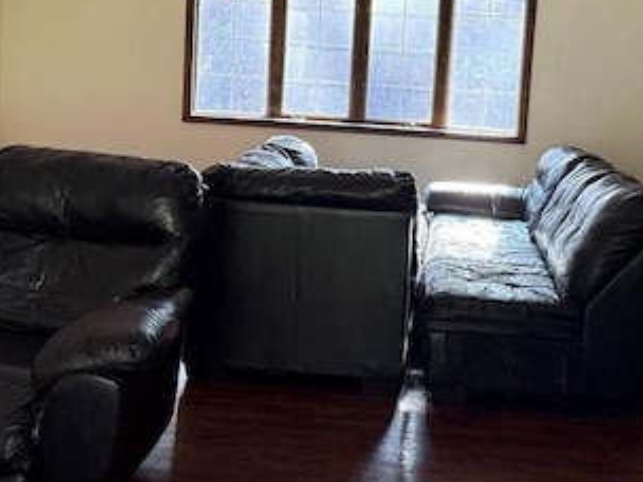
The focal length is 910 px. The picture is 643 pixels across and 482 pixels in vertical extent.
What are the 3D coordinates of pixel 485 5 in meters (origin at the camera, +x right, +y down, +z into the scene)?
(1.11, -1.59, 5.94)

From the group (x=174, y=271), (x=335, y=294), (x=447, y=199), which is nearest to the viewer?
(x=174, y=271)

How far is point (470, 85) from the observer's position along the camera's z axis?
607 cm

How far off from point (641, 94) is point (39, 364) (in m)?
4.57

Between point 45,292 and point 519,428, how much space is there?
70.5 inches

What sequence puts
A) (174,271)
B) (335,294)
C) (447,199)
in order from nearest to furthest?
(174,271) < (335,294) < (447,199)

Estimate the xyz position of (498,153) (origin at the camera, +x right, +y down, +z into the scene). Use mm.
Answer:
(1204, -597, 6082)

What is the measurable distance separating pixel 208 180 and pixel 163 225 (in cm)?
62

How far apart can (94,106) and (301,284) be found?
3.20 metres

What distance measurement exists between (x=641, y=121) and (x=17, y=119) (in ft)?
13.9

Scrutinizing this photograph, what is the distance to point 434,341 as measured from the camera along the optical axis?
3604 mm

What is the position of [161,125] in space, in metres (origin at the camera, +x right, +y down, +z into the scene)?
(-1.08, -0.79, 6.26)

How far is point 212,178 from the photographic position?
3.66 meters

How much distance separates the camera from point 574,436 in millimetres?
3446

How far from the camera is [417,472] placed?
3134 millimetres

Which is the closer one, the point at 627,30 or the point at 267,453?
the point at 267,453

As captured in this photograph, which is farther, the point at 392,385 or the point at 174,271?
the point at 392,385

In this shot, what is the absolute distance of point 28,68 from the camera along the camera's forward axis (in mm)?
6234

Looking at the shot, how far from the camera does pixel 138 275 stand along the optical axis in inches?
122

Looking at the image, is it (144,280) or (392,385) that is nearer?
(144,280)

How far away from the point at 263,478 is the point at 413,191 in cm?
121

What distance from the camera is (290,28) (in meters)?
6.09

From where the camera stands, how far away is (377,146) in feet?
20.2
